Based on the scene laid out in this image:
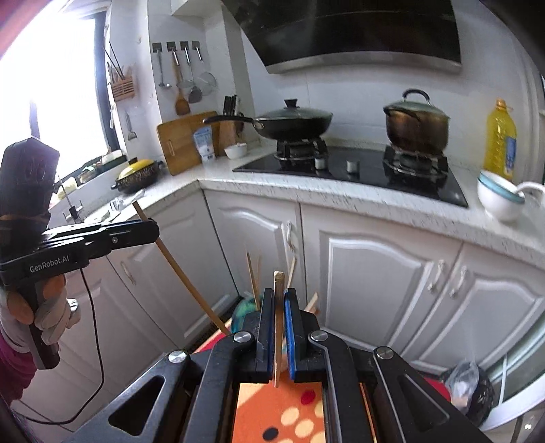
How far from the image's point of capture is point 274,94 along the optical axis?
939mm

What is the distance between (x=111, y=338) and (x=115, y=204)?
536mm

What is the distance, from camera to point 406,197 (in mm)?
399

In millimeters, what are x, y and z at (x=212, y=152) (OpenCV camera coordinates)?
(-322, -459, 983)

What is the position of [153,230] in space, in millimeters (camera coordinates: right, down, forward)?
(-103, -10, 158)

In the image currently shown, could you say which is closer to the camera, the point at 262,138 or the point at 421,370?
the point at 421,370

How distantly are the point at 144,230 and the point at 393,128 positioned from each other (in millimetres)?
664

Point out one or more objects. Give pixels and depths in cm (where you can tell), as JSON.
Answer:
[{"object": "teal cup", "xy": [244, 312]}, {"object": "orange patterned cloth", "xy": [286, 409], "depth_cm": 31.2}]

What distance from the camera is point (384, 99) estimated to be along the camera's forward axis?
26.03 inches

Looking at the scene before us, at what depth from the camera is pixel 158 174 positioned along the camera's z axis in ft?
3.03

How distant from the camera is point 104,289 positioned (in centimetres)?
54.6

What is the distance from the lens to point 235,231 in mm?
825

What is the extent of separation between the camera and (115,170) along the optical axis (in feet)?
2.86

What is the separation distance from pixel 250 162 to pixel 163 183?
41.2 centimetres

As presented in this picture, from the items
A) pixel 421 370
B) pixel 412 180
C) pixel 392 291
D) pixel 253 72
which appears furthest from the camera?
pixel 253 72

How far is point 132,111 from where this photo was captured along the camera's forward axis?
807 mm

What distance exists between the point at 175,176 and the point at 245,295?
724 mm

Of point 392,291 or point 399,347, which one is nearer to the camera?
point 392,291
